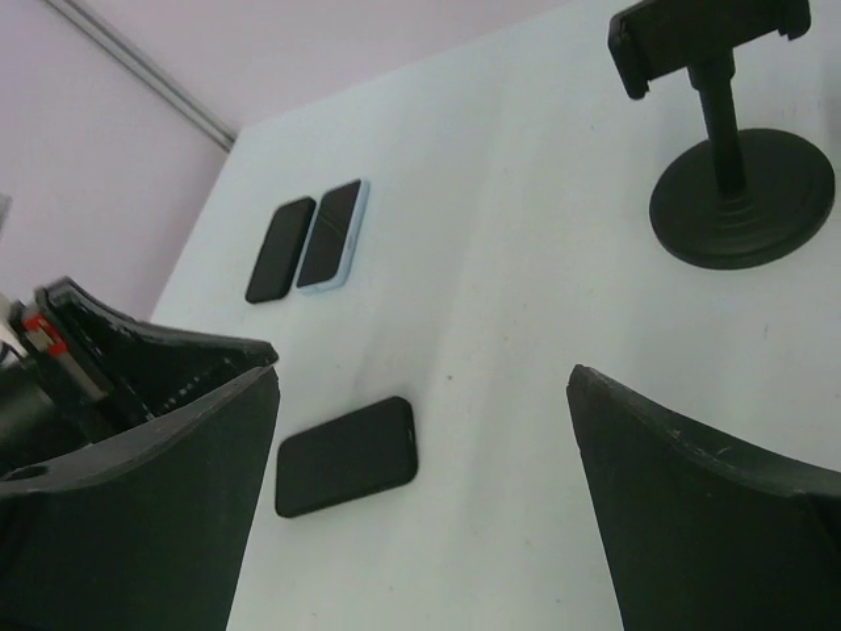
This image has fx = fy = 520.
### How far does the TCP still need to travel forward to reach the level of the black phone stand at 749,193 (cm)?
about 20.2 centimeters

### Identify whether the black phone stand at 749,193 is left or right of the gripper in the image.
right

